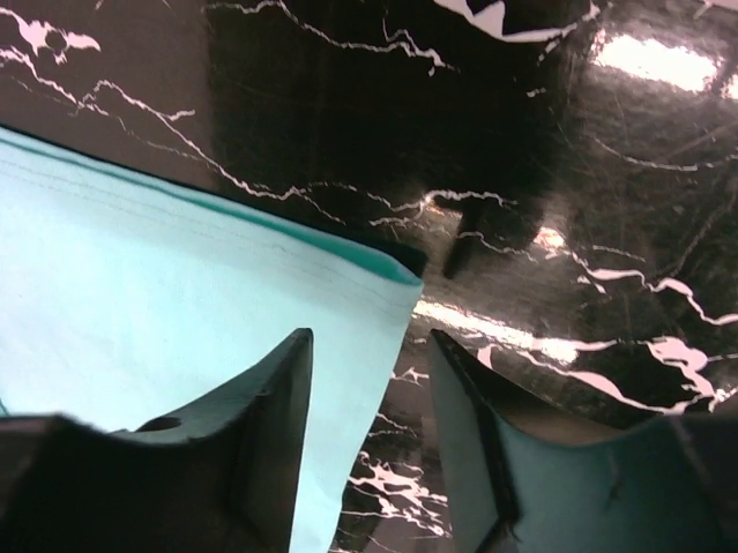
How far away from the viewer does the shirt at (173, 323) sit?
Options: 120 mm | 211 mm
211 mm
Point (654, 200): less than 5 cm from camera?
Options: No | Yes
No
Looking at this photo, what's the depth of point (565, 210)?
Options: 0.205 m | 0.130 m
0.130 m
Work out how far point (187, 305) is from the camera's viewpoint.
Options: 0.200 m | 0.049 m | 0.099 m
0.200 m
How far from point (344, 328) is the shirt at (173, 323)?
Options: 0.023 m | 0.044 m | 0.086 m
0.086 m
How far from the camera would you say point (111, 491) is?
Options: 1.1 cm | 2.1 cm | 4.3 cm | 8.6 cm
4.3 cm
